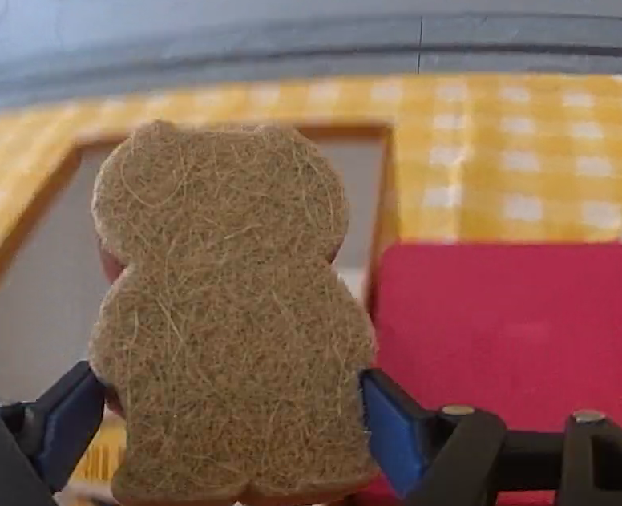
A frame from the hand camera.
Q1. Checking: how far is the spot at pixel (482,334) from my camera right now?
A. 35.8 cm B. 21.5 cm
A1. B.

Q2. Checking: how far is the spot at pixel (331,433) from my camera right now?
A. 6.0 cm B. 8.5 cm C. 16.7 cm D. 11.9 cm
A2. D.

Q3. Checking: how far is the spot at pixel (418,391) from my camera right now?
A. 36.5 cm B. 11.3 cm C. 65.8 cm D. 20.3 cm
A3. D.

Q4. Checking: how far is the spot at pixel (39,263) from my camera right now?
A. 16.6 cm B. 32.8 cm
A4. B.

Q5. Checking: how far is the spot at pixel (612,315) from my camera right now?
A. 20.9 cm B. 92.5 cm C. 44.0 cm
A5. A.

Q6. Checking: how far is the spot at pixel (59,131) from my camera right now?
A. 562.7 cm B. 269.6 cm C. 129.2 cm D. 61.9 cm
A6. D.

